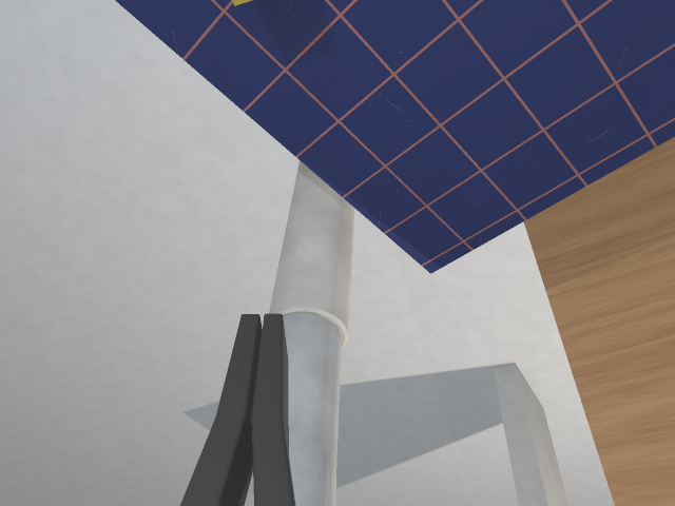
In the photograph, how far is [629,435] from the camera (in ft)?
1.673

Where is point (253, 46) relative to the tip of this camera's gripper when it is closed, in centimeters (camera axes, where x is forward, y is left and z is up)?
(21.9, 3.9, 16.9)

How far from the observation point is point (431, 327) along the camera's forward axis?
80.41 inches

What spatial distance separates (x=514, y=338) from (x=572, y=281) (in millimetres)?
1492

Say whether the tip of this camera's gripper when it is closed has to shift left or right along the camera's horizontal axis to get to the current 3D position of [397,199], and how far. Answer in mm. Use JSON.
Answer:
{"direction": "right", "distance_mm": 72}

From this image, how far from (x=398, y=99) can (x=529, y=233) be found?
452mm

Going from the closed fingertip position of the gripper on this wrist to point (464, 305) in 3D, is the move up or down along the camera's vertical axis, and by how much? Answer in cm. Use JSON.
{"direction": "down", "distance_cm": 17.5}

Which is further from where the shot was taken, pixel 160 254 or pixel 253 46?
pixel 160 254

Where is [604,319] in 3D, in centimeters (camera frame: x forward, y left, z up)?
(60.4, -31.6, -7.9)

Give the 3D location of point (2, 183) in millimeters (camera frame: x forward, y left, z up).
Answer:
(1664, 1091, 225)

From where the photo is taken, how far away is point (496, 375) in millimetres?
2177

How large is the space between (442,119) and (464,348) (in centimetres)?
185.9

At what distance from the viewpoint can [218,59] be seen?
0.369 meters

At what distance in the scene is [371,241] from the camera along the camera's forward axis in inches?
68.71

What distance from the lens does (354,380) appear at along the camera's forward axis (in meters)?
2.335

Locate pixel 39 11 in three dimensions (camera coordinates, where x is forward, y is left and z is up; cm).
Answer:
(127.6, 74.4, 60.5)

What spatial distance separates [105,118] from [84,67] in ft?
0.492

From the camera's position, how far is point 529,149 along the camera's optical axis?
1.326 feet

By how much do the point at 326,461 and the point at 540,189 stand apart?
0.941 ft

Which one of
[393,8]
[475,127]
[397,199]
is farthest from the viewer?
[397,199]

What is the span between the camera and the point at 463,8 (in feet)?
1.101

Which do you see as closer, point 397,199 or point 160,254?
point 397,199

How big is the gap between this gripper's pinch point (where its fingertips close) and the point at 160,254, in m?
1.814

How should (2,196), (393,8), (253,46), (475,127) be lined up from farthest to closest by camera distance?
1. (2,196)
2. (475,127)
3. (253,46)
4. (393,8)

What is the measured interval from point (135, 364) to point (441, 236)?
220.3 cm

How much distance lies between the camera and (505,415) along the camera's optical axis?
2038 millimetres
